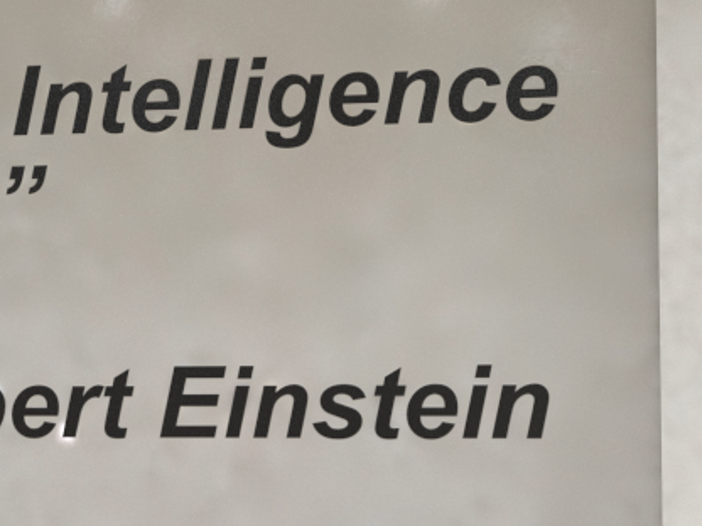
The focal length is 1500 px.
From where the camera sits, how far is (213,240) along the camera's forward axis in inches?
243

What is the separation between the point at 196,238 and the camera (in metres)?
6.19

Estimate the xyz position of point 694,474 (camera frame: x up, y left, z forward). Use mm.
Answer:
(-701, -1137, 4879)

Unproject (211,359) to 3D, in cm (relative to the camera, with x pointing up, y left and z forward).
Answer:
(-40, 56, 615)

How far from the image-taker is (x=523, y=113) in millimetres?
5915

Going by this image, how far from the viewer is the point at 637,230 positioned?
5.80 metres

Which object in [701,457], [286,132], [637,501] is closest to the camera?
[701,457]

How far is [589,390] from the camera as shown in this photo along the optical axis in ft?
19.1

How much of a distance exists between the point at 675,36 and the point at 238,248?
6.79 ft

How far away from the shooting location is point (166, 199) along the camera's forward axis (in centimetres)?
623

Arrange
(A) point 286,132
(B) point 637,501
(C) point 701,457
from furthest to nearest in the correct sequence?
(A) point 286,132, (B) point 637,501, (C) point 701,457

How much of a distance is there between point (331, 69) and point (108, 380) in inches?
61.9

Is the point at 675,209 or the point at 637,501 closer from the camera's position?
the point at 675,209

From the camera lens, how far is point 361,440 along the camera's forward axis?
6000 mm

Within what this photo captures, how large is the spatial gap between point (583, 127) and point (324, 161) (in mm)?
1050

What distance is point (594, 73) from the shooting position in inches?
231

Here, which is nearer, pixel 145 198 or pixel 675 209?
pixel 675 209

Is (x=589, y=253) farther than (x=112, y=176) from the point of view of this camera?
No

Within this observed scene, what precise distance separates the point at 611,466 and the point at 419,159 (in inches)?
56.6

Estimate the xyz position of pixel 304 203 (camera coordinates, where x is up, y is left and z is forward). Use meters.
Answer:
(0.24, 0.18, 6.10)

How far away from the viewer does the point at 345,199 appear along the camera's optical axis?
6.06m

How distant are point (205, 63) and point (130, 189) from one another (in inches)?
23.8

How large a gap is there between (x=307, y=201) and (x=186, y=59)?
785mm
